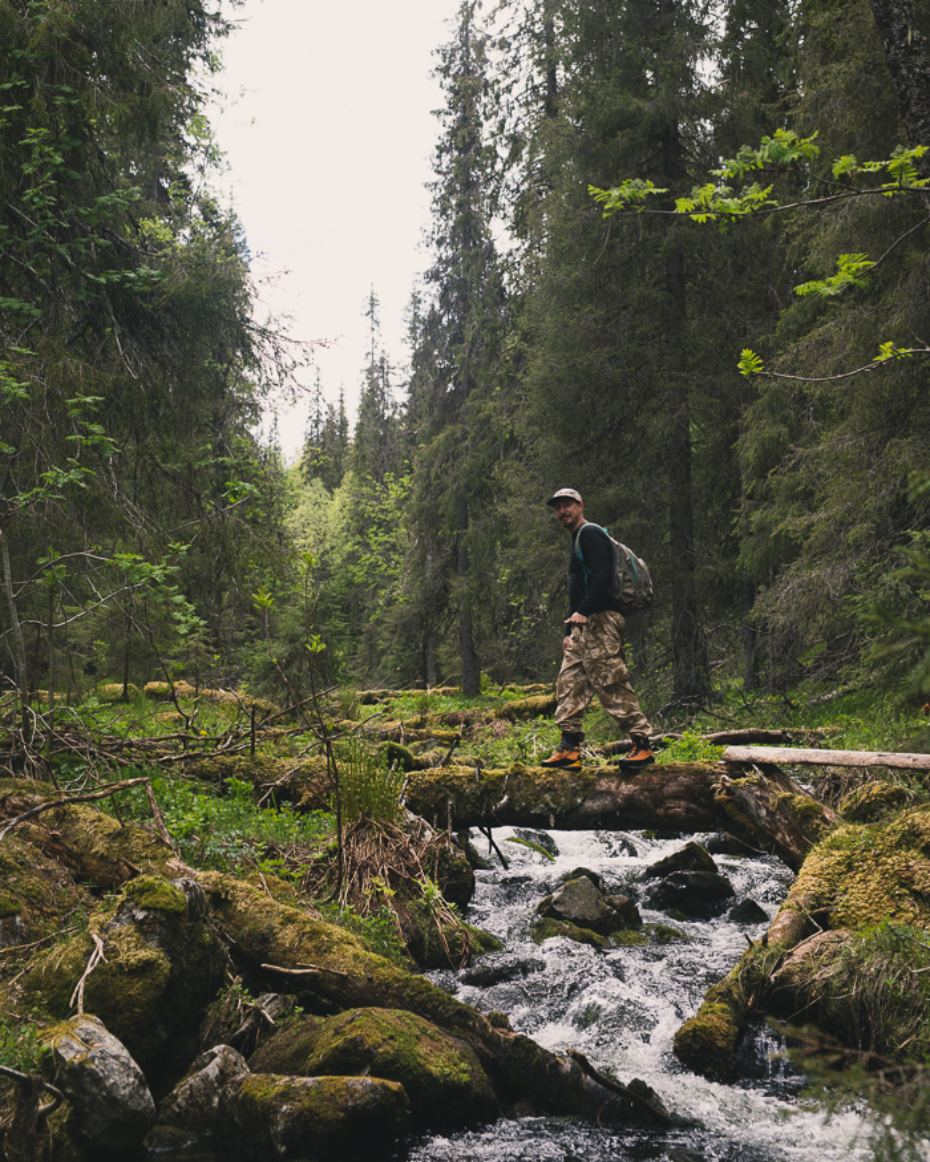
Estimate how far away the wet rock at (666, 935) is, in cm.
644.7
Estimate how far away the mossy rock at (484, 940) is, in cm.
618.8
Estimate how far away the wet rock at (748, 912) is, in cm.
673.8
